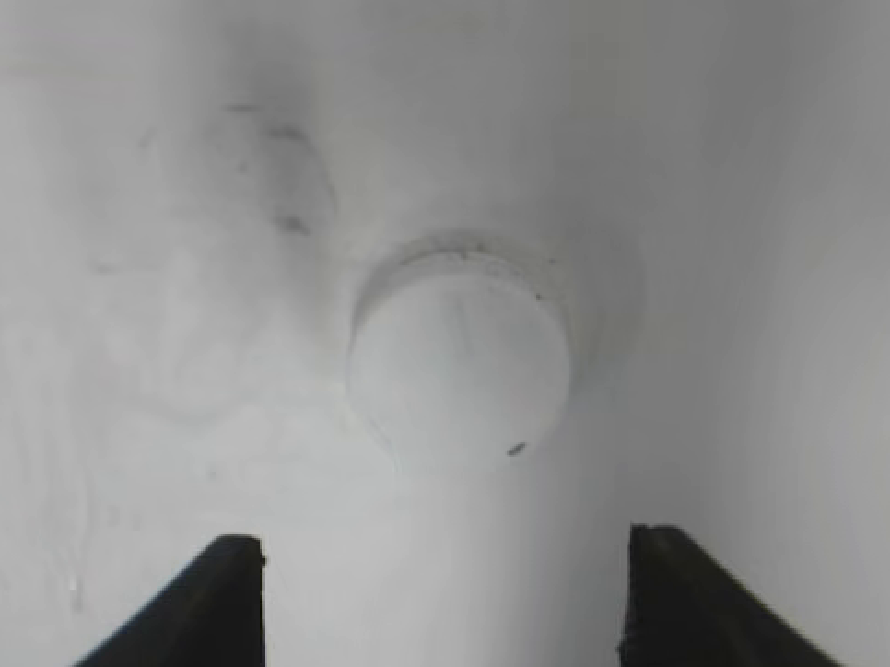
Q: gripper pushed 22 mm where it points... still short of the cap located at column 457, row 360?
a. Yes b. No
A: a
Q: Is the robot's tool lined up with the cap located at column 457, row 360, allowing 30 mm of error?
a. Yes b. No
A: a
